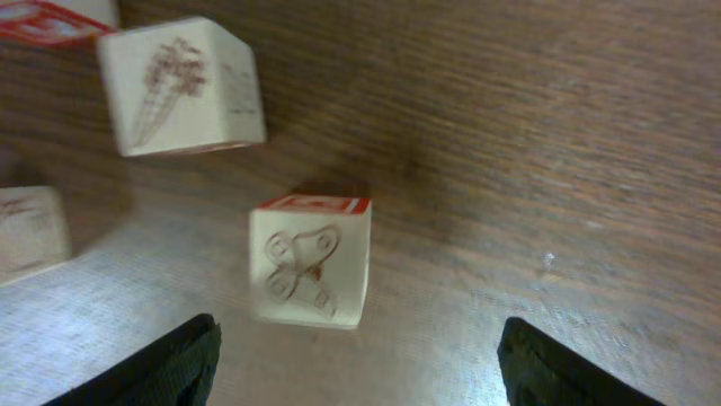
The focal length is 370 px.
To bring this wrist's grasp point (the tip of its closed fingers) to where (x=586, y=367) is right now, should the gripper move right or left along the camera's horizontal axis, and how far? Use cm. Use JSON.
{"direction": "right", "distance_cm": 4.2}

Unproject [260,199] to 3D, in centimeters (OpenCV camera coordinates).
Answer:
(-3.3, -0.1, 12.7)

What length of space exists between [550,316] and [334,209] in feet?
0.273

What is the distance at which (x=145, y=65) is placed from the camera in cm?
9.3

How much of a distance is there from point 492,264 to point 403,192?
38 millimetres

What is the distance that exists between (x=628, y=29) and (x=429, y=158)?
0.226 ft

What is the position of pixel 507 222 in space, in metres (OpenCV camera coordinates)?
(0.049, 0.007, 0.119)

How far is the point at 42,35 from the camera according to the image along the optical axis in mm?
117

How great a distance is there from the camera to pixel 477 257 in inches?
4.81

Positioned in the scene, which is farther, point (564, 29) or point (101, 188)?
point (101, 188)

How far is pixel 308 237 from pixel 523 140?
0.243 ft

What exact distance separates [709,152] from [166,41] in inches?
6.23

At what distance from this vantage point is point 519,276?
12.1cm

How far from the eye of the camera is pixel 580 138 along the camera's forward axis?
0.372 ft

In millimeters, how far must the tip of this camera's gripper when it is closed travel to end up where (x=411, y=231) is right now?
42

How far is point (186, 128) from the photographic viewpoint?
94mm

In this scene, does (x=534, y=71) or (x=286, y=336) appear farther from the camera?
(x=286, y=336)

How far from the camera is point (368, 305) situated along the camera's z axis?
12.9 centimetres

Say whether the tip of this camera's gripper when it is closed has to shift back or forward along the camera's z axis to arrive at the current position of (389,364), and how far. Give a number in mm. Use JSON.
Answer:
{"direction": "forward", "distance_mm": 36}

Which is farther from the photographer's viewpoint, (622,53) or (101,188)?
(101,188)

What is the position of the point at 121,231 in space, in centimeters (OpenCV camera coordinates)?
(-8.7, 1.1, 13.4)

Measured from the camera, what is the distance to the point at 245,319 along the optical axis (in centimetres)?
13.4

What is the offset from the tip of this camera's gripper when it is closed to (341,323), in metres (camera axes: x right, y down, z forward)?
(-0.004, -0.003, 0.001)

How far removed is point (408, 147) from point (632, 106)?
2.71 inches

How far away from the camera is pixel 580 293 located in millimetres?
120
